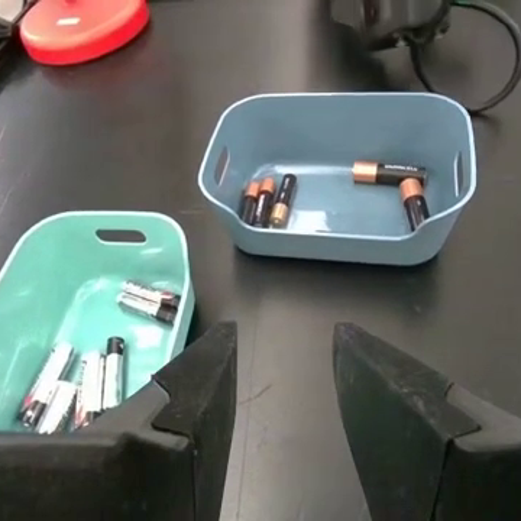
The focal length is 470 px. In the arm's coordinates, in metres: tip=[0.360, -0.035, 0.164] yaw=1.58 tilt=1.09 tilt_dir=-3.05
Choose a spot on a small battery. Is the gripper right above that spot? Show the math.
Small battery: pixel (130, 303)
Spot straight below the gripper: (315, 519)
Error right in the picture ≈ -0.102 m
Error up in the picture ≈ 0.122 m
Picture right, in the arm's axes = (cos(yaw), sin(yaw)) = (cos(1.58), sin(1.58)) = (-0.009, 1.000)
Picture up, in the arm's axes = (-sin(yaw), cos(yaw)) = (-1.000, -0.009)
Move = error right × picture right + error up × picture up = -0.102 × (-0.009, 1.000) + 0.122 × (-1.000, -0.009) = (-0.121, -0.103) m
Goal = tip + move = (0.360, -0.035) + (-0.121, -0.103) = (0.239, -0.138) m
Distance to move = √((-0.121)² + (-0.103)²) = 0.159 m
Lined up (within 0.02 m)? 0.159 ≥ 0.02, so no
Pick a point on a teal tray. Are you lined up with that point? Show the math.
Teal tray: pixel (51, 301)
Spot straight below the gripper: (315, 519)
Error right in the picture ≈ -0.152 m
Error up in the picture ≈ 0.122 m
Picture right, in the arm's axes = (cos(yaw), sin(yaw)) = (cos(1.58), sin(1.58)) = (-0.009, 1.000)
Picture up, in the arm's axes = (-sin(yaw), cos(yaw)) = (-1.000, -0.009)
Move = error right × picture right + error up × picture up = -0.152 × (-0.009, 1.000) + 0.122 × (-1.000, -0.009) = (-0.121, -0.153) m
Goal = tip + move = (0.360, -0.035) + (-0.121, -0.153) = (0.239, -0.188) m
Distance to move = √((-0.121)² + (-0.153)²) = 0.195 m
Lined up (within 0.02 m)? 0.195 ≥ 0.02, so no
